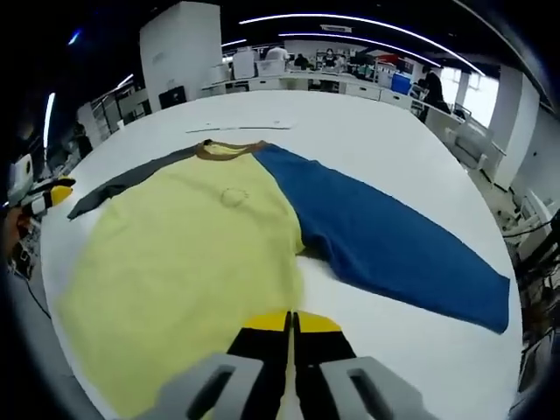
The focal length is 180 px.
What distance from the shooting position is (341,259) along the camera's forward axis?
0.487ft

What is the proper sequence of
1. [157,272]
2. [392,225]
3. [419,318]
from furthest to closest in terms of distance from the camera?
[392,225] → [157,272] → [419,318]

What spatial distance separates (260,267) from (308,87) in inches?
192.29

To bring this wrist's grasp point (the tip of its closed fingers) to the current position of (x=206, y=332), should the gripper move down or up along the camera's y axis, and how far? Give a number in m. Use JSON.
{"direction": "down", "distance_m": 0.024}

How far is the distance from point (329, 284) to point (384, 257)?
0.057 meters

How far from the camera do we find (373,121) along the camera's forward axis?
1.381 feet

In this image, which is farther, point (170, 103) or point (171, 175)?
point (170, 103)

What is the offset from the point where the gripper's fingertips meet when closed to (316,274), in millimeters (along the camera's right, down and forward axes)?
(11, -15, 18)

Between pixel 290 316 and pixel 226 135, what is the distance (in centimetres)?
37.6

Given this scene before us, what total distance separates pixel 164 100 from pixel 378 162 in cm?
288.1

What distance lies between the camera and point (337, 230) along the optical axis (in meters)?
0.169

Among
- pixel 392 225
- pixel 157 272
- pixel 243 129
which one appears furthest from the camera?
pixel 243 129

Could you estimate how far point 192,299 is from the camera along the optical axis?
12.6 centimetres

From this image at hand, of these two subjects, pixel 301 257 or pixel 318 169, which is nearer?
pixel 301 257

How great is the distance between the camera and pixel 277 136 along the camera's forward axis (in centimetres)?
32.4

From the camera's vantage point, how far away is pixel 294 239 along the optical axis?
0.159 m

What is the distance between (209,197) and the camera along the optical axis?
20.3cm

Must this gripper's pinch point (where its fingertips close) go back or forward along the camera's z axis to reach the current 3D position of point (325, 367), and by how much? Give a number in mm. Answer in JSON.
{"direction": "back", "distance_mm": 75}

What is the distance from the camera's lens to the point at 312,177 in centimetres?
22.2

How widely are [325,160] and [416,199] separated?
14.4 centimetres

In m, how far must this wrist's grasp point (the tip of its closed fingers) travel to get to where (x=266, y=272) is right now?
0.038

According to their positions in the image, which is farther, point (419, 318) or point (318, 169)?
point (318, 169)

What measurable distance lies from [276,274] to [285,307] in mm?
30

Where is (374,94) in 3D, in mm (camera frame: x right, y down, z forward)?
(955, -1457, 1503)

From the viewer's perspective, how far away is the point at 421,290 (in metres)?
0.126

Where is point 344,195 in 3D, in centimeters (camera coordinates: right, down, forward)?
(6.3, -3.4, 20.2)

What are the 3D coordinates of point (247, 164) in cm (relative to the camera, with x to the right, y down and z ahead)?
(-5.8, -8.6, 24.5)
